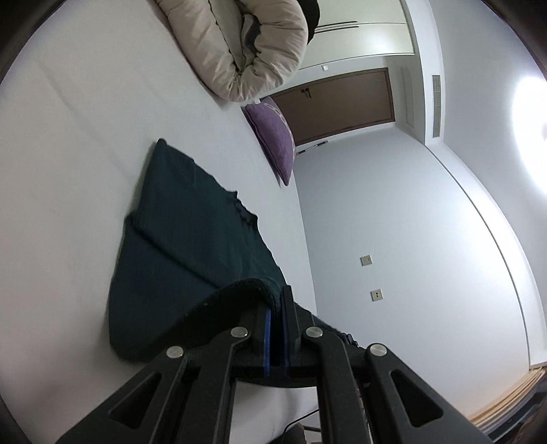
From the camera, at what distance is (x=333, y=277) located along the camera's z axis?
1.764 metres

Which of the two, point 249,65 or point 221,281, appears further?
point 249,65

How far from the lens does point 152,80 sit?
10.13 inches

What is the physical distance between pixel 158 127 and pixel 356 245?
6.023 ft

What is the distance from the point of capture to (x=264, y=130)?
2.704 ft

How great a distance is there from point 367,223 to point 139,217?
1.998 m

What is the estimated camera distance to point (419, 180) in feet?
6.153

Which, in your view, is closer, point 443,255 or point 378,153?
point 443,255

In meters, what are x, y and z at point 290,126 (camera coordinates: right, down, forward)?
(0.225, -1.545, 2.675)

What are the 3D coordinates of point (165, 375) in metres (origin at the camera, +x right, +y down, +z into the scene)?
(-0.036, 0.045, 0.051)

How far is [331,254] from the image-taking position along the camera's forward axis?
1.887 m

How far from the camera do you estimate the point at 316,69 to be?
6.463 feet

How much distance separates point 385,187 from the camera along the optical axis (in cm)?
202.3

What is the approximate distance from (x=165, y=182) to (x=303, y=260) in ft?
2.664

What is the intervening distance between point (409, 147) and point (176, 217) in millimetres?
2938

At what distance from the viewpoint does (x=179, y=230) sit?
0.856ft

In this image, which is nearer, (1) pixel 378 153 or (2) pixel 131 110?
(2) pixel 131 110

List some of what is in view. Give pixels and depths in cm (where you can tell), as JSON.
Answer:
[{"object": "dark green garment", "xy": [191, 260], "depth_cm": 26.9}, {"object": "rolled cream duvet", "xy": [246, 44]}, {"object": "white bed", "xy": [68, 171]}, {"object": "purple cushion", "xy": [274, 137], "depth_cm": 84.9}]
